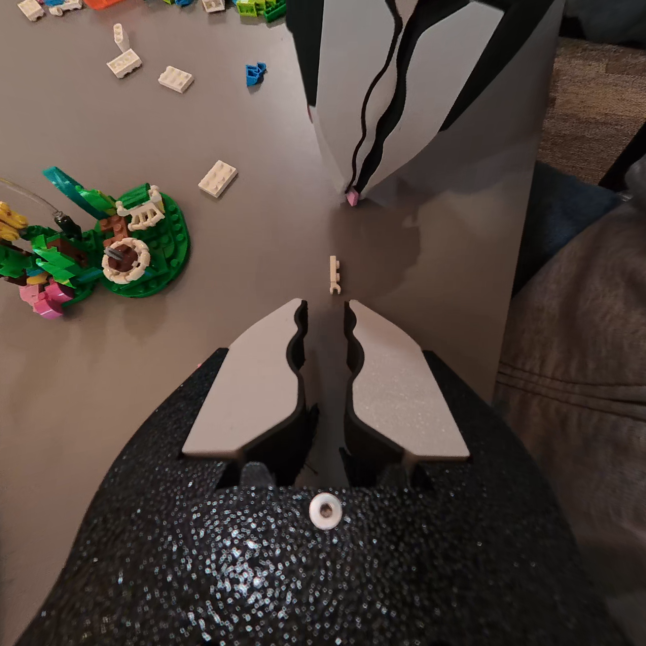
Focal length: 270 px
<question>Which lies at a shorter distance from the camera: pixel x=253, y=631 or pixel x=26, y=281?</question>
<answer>pixel x=253, y=631</answer>
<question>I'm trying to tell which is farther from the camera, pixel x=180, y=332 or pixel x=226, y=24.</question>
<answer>pixel x=226, y=24</answer>
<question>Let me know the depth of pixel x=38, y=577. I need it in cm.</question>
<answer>13.8 cm</answer>
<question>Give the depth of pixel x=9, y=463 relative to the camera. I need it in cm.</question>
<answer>15.4 cm</answer>
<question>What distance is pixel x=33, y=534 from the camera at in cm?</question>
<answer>14.4 cm</answer>
